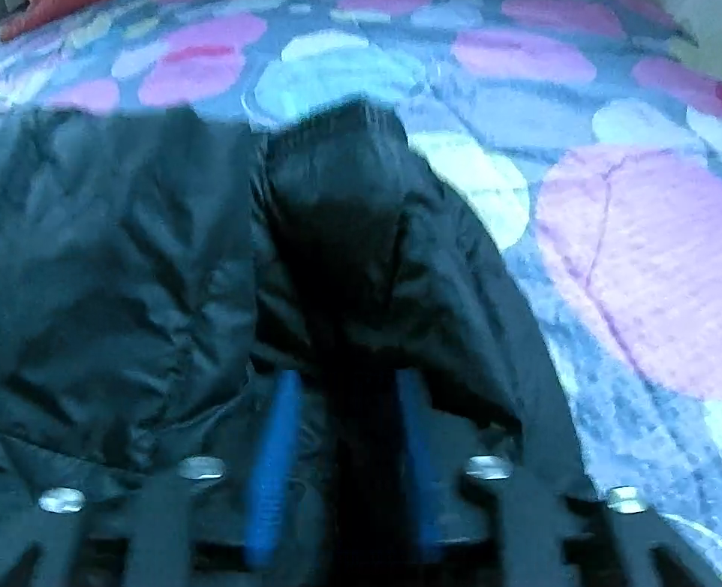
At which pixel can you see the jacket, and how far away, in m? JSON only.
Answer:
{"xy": [84, 293], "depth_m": 0.131}

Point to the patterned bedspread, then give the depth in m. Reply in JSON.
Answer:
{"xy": [684, 270], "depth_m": 0.196}

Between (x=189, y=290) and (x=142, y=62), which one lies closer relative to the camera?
(x=189, y=290)

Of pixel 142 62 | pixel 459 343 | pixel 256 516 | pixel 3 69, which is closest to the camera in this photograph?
pixel 256 516

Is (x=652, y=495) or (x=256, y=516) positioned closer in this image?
(x=256, y=516)

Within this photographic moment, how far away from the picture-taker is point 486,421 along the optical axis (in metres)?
0.119

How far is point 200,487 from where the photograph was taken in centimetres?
7.1

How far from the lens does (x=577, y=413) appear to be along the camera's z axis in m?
0.165

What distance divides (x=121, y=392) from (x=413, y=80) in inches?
11.97

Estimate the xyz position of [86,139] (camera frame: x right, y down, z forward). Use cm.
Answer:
(-10.8, -6.0, 15.3)

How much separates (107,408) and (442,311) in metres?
0.109

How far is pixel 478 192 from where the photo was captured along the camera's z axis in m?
0.244

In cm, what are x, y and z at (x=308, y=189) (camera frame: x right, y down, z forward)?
(-1.6, -3.2, 14.3)

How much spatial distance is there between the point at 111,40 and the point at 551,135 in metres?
0.636

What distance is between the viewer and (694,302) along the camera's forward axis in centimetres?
18.4

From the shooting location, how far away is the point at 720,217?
0.214 metres

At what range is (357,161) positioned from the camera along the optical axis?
0.459 feet

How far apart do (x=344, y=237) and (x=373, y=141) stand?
3.3cm

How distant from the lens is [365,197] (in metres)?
0.135
